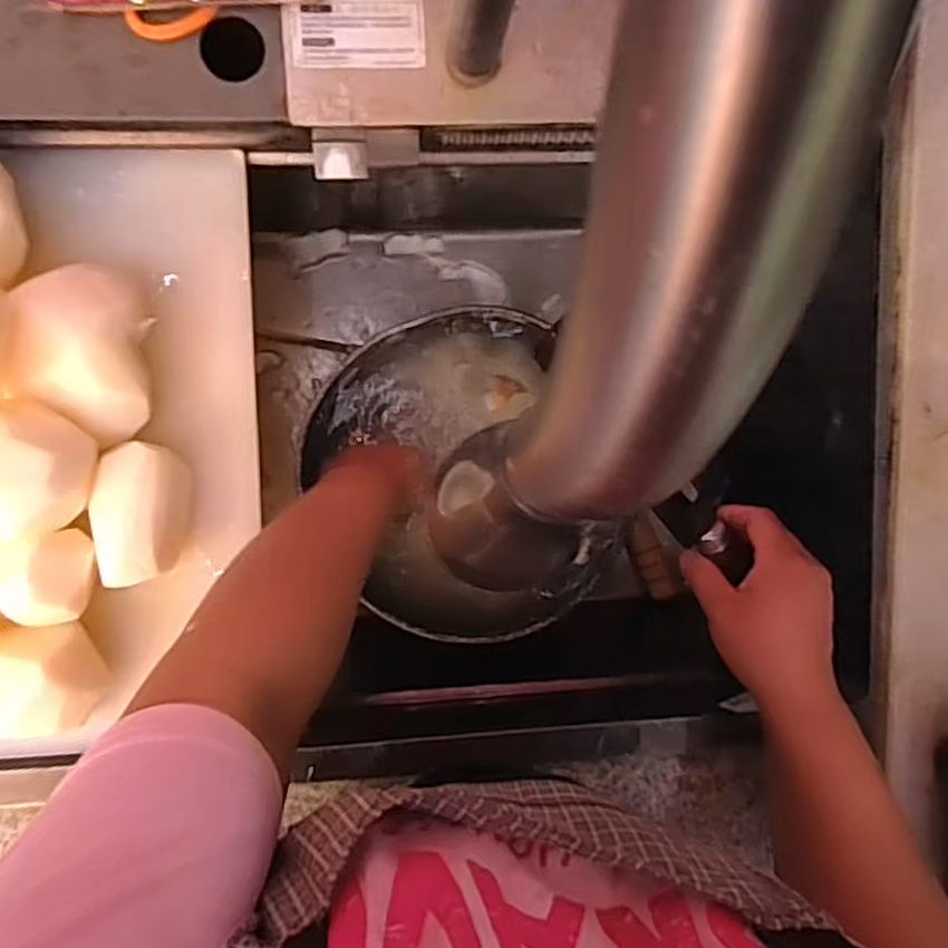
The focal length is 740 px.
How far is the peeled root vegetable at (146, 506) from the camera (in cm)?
44.1
